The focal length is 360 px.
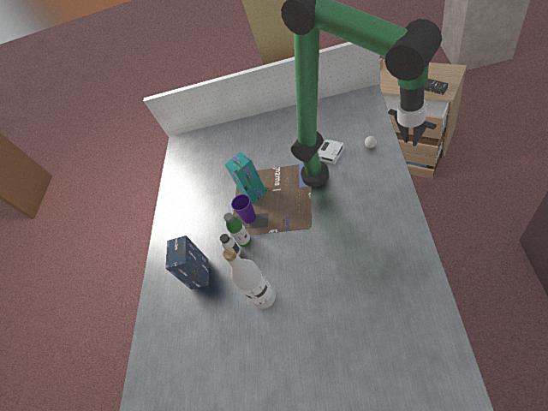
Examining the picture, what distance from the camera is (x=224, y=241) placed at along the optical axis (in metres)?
1.14

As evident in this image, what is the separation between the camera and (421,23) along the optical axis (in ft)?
2.21

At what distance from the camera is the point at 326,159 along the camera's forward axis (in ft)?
4.37

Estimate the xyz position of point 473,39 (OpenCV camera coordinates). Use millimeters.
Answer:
(1292, -1076, 2319)

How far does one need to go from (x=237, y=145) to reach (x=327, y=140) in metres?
0.40

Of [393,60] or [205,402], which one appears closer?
[393,60]

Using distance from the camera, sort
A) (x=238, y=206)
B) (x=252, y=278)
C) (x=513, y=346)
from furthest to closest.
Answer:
(x=513, y=346) → (x=238, y=206) → (x=252, y=278)

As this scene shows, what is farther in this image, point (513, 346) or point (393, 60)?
point (513, 346)

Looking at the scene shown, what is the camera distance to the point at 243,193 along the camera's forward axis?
1309 mm

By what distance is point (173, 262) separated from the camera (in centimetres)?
106.3

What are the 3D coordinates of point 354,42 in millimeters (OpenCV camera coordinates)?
(163, -332, 727)

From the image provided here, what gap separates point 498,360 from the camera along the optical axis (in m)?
1.51

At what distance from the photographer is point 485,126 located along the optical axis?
219.7 centimetres

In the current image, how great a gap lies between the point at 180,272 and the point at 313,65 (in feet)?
2.31

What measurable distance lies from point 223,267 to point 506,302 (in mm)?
1316

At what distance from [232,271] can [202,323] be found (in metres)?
0.29

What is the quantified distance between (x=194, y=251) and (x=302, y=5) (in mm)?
760

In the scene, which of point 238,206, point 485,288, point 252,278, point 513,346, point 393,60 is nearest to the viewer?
point 393,60

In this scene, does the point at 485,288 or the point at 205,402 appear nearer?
the point at 205,402

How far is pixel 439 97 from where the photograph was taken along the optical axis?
182.3 centimetres

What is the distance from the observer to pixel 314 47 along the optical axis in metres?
0.82

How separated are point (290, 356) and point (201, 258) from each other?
423 millimetres

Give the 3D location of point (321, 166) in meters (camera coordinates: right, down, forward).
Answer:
(0.170, -0.140, 1.281)
